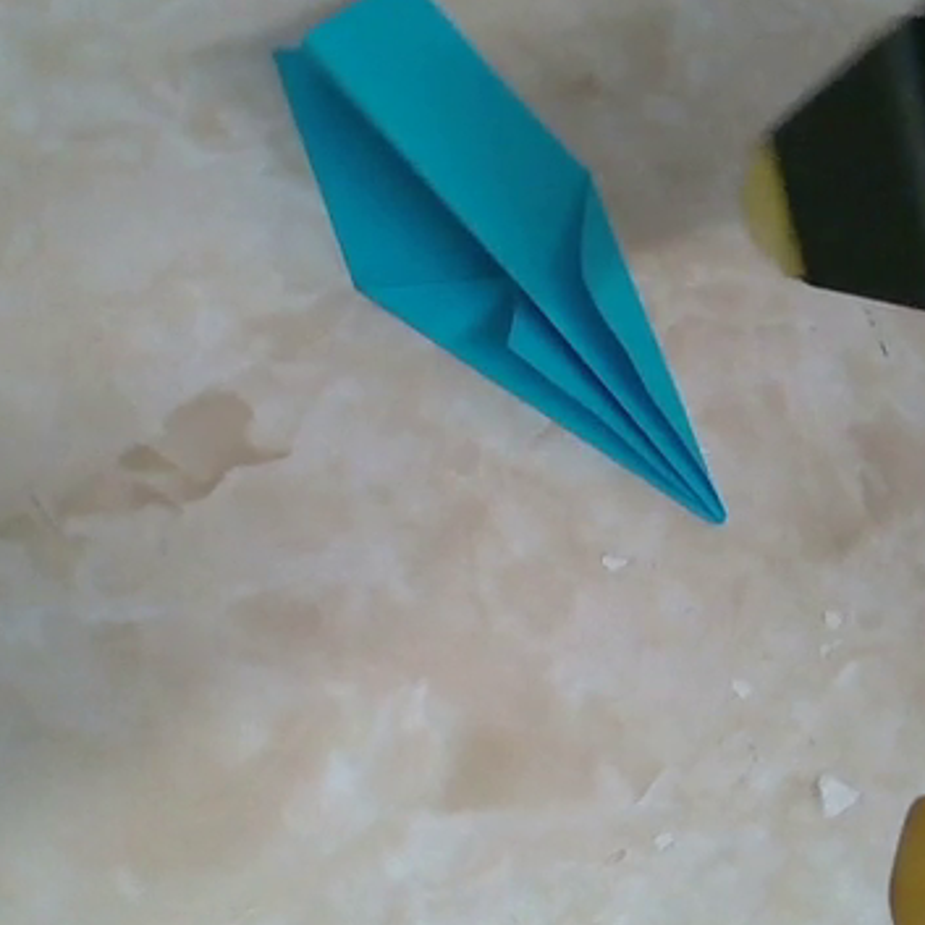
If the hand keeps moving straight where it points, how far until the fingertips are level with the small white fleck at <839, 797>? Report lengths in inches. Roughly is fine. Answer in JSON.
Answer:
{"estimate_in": 7}
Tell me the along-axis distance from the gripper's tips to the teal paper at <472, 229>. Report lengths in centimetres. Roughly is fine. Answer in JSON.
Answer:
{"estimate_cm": 23}
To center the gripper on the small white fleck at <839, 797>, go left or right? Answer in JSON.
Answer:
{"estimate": "right"}
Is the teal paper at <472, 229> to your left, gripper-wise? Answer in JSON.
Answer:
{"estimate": false}
